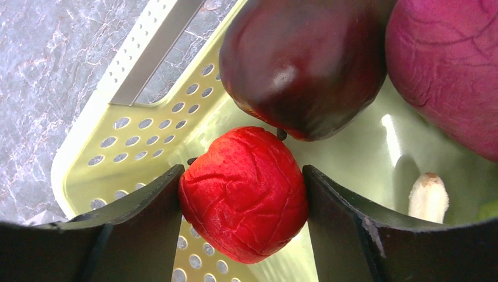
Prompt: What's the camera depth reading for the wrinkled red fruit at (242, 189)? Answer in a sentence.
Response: Its depth is about 10.6 centimeters.

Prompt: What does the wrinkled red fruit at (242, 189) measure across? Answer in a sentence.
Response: My estimate is 5.4 centimeters.

